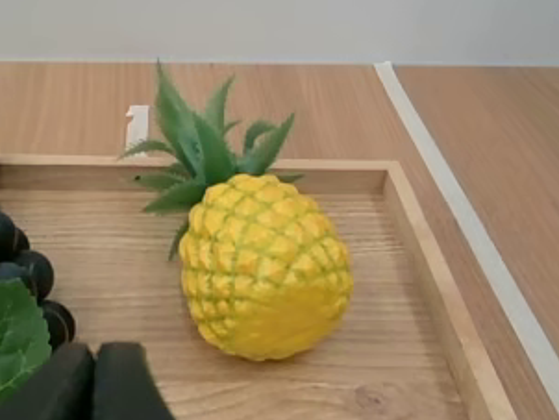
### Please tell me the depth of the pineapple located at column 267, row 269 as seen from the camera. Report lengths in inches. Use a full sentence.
From where the picture was taken, the pineapple located at column 267, row 269 is about 9.3 in away.

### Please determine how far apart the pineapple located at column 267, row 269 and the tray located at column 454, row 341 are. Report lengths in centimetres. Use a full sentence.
As the crow flies, the pineapple located at column 267, row 269 to the tray located at column 454, row 341 is 8.5 cm.

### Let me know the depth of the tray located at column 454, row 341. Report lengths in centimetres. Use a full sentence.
From where the picture was taken, the tray located at column 454, row 341 is about 27.8 cm away.

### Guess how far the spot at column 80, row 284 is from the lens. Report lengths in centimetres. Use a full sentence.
From where the picture was taken, the spot at column 80, row 284 is about 29.2 cm away.

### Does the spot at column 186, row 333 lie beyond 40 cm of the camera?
No

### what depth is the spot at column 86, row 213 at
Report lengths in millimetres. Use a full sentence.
Looking through the camera, the spot at column 86, row 213 is about 329 mm away.

